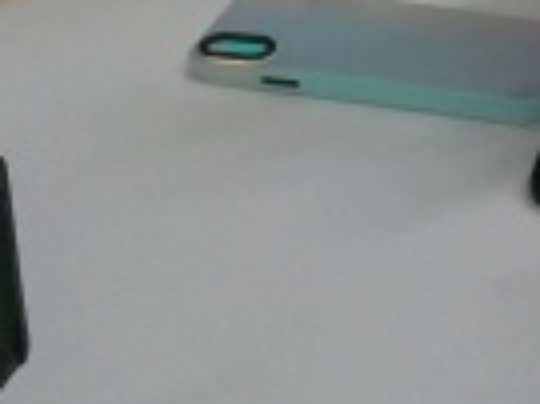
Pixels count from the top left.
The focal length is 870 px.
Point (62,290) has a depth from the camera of 26.0 cm.
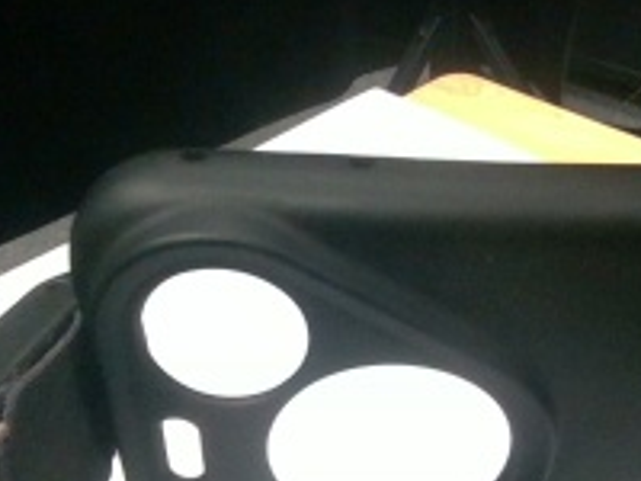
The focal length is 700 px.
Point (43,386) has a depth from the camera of 7.2 cm.
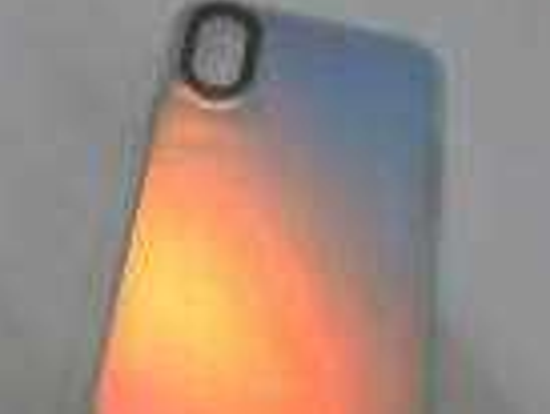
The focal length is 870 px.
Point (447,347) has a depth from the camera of 21.4 cm.
